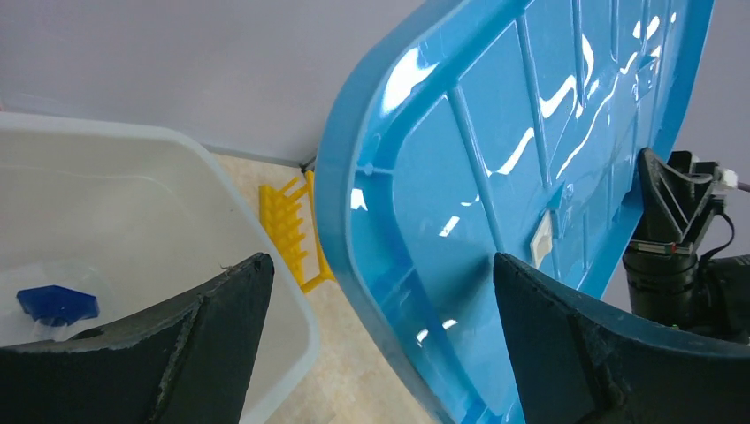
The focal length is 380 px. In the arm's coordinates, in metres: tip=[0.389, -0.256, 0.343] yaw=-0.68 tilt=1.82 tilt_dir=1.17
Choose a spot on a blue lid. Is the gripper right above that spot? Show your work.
Blue lid: at (503, 103)
Where the gripper would land: (381, 261)
Gap right in the picture: about -0.016 m (measured parallel to the ground, though from here the point appears right of the landing spot)
Gap up in the picture: about 0.007 m
Picture right, in the arm's axes = (cos(yaw), sin(yaw)) = (cos(-0.68), sin(-0.68)) = (0.778, -0.629)
Picture up, in the arm's axes = (-sin(yaw), cos(yaw)) = (0.629, 0.778)
Move = gap right * picture right + gap up * picture up = -0.016 * (0.778, -0.629) + 0.007 * (0.629, 0.778) = (-0.008, 0.016) m
Goal = tip + move = (0.389, -0.256) + (-0.008, 0.016) = (0.381, -0.240) m
Length of the move = sqrt((-0.008)^2 + 0.016^2) = 0.018 m
Lined up (within 0.02 m)? 0.018 < 0.02, so yes
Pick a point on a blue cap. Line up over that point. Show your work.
Blue cap: at (58, 305)
Where the gripper would land: (381, 261)
Gap right in the picture: about -0.082 m
Gap up in the picture: about 0.116 m (measured parallel to the ground, though from here the point appears below the landing spot)
Picture right, in the arm's axes = (cos(yaw), sin(yaw)) = (cos(-0.68), sin(-0.68)) = (0.778, -0.629)
Picture up, in the arm's axes = (-sin(yaw), cos(yaw)) = (0.629, 0.778)
Move = gap right * picture right + gap up * picture up = -0.082 * (0.778, -0.629) + 0.116 * (0.629, 0.778) = (0.009, 0.142) m
Goal = tip + move = (0.389, -0.256) + (0.009, 0.142) = (0.398, -0.114) m
Length of the move = sqrt(0.009^2 + 0.142^2) = 0.142 m
Already lined up (within 0.02 m)? 0.142 >= 0.02, so no
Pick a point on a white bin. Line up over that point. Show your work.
White bin: at (126, 214)
Where the gripper would land: (381, 261)
Gap right in the picture: about -0.097 m
Gap up in the picture: about 0.182 m
Picture right, in the arm's axes = (cos(yaw), sin(yaw)) = (cos(-0.68), sin(-0.68)) = (0.778, -0.629)
Picture up, in the arm's axes = (-sin(yaw), cos(yaw)) = (0.629, 0.778)
Move = gap right * picture right + gap up * picture up = -0.097 * (0.778, -0.629) + 0.182 * (0.629, 0.778) = (0.039, 0.203) m
Goal = tip + move = (0.389, -0.256) + (0.039, 0.203) = (0.428, -0.053) m
Length of the move = sqrt(0.039^2 + 0.203^2) = 0.207 m
Already lined up (within 0.02 m)? 0.207 >= 0.02, so no
